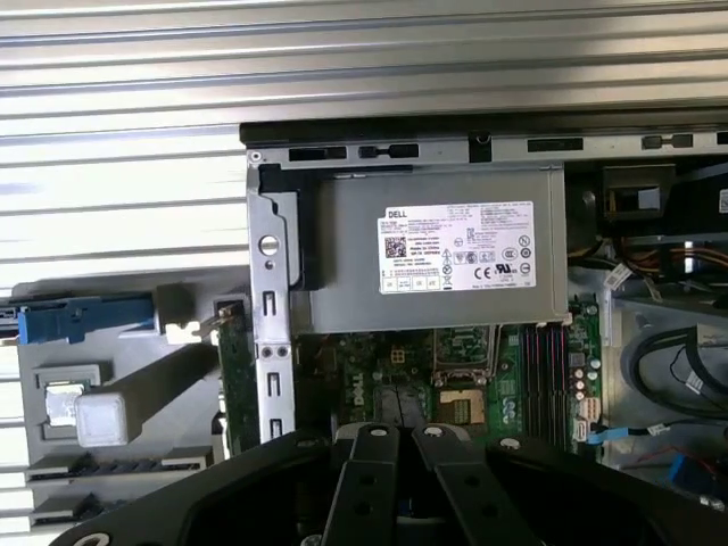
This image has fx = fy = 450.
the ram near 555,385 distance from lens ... 366 mm
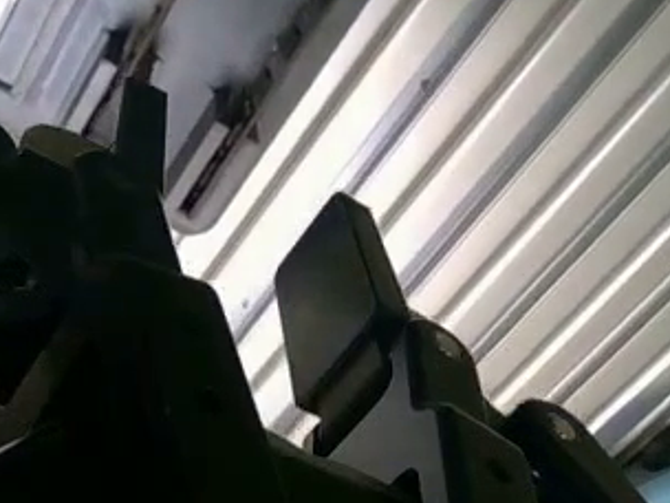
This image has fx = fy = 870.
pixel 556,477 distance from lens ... 109 mm
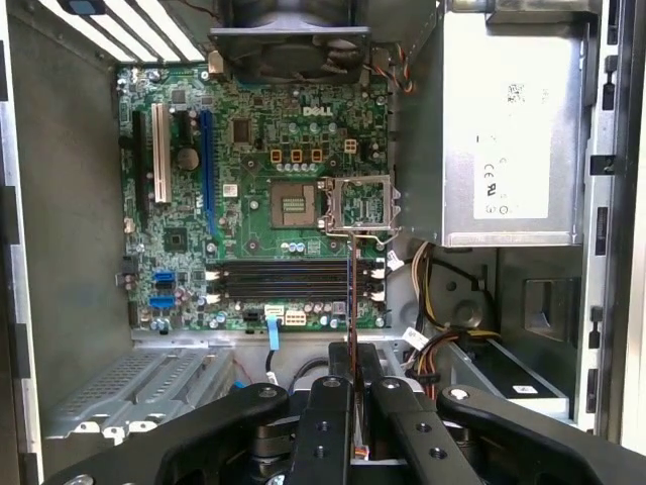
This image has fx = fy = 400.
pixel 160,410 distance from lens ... 264 mm
